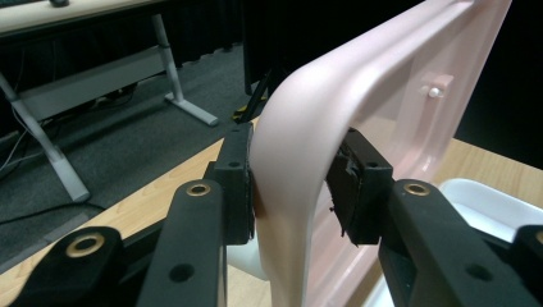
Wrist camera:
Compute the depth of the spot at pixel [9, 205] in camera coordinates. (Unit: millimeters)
1260 mm.

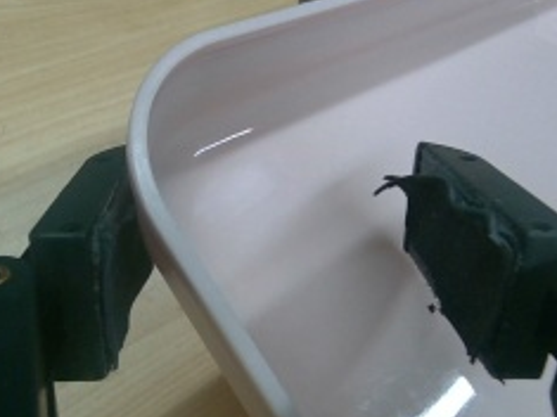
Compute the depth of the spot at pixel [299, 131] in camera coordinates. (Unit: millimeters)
144 mm.

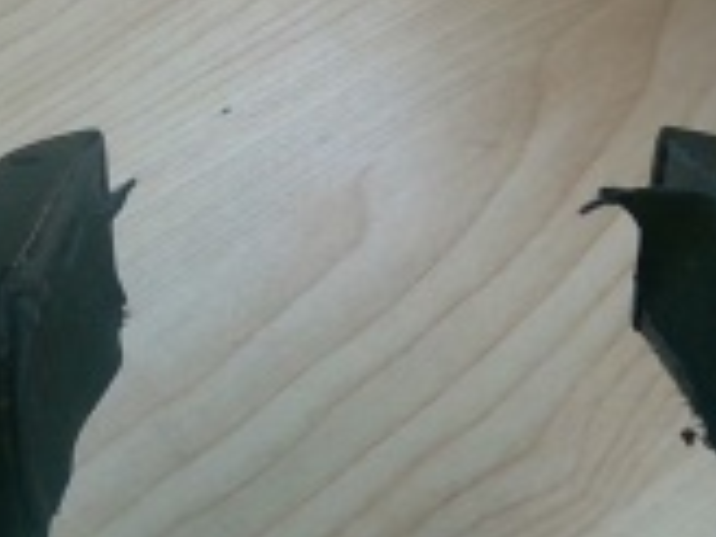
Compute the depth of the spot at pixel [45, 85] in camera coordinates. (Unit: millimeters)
208 mm.

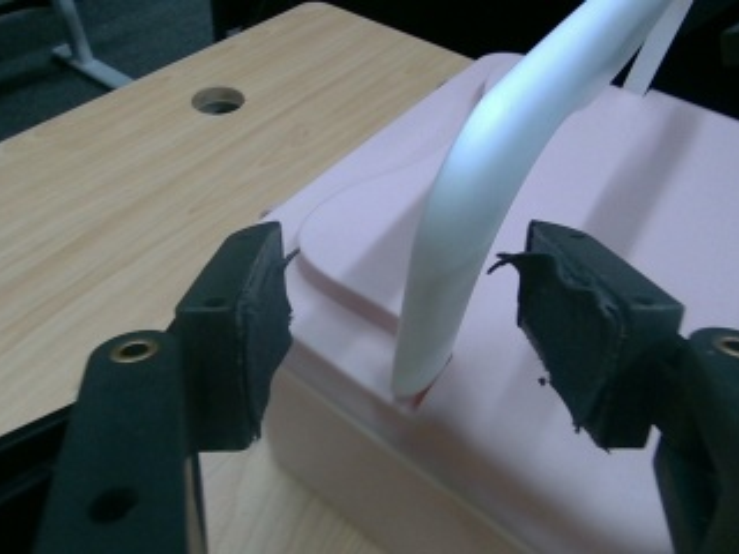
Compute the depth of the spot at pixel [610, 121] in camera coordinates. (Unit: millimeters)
235 mm.

